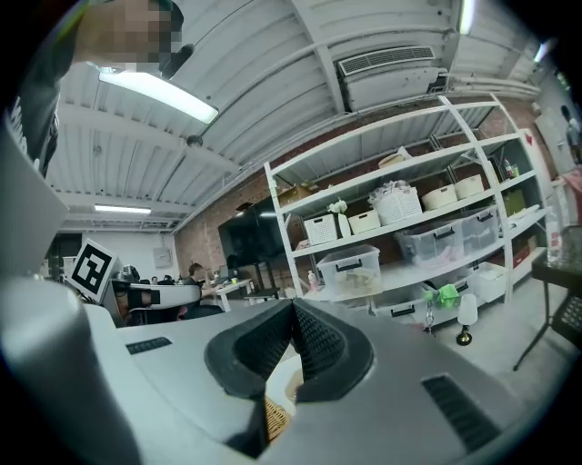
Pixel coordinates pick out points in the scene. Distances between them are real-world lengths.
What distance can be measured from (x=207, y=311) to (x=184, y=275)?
2.943m

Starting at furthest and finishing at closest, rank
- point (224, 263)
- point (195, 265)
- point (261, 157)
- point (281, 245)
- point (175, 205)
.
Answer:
point (175, 205)
point (224, 263)
point (261, 157)
point (195, 265)
point (281, 245)

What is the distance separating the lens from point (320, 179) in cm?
171.5

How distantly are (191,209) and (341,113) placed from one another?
398.7cm

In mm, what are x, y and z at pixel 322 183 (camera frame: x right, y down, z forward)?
(398, -659, 1746)

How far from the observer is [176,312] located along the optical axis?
0.527 ft

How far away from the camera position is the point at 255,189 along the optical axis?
227.0cm

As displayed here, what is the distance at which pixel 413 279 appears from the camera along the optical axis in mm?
802

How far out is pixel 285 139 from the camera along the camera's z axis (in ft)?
6.968

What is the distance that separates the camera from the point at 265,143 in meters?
2.094

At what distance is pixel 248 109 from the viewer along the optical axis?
1402mm

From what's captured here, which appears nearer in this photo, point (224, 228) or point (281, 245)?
point (281, 245)

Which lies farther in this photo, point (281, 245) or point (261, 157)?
point (261, 157)

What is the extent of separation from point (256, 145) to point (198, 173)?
1.286 m

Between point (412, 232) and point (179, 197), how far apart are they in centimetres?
436.4

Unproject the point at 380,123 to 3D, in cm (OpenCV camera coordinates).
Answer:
(75.1, -93.6, 87.1)

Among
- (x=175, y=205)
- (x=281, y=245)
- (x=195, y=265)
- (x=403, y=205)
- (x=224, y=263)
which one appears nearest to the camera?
(x=403, y=205)

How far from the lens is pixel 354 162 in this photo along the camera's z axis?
1.507 meters

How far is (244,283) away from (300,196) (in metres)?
1.595

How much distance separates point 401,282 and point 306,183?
1146mm

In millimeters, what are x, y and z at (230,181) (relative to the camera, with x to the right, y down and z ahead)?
(-1172, -981, 2407)

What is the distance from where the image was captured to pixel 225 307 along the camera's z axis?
1.654 meters

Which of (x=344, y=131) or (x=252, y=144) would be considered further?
(x=252, y=144)
